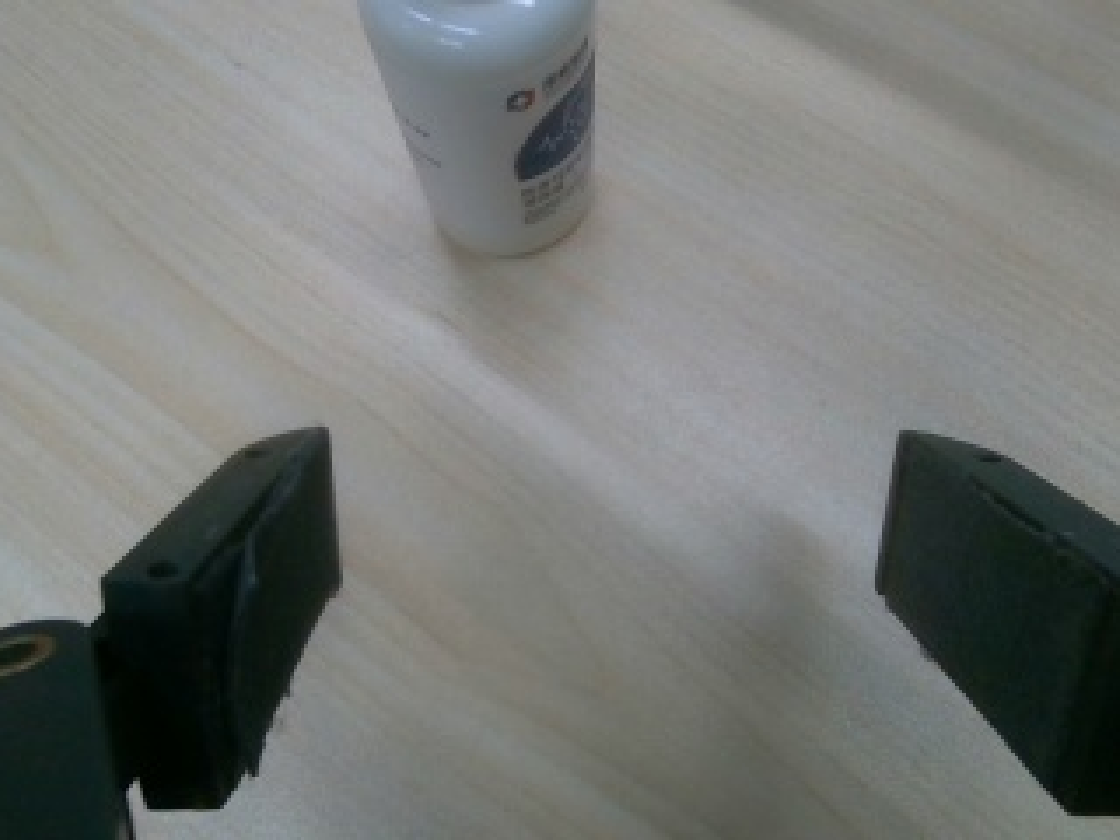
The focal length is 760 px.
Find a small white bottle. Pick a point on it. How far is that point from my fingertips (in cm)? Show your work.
Where the fingertips would meet: pixel (597, 464), depth: about 11.2 cm
Small white bottle: pixel (484, 61), depth: about 9.1 cm
Ahead = object depth - fingertip depth = 9.1 - 11.2 = -2.1 cm
Right of the fingertips: about -1.5 cm
Down from the fingertips: about -5.0 cm
Straight-line distance = sqrt(ahead^2 + right^2 + down^2) = sqrt((-2.1)^2 + (-1.5)^2 + (-5.0)^2) = 5.6 cm
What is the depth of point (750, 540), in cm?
12.4
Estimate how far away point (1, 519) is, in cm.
13.3
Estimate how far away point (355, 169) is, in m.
0.15
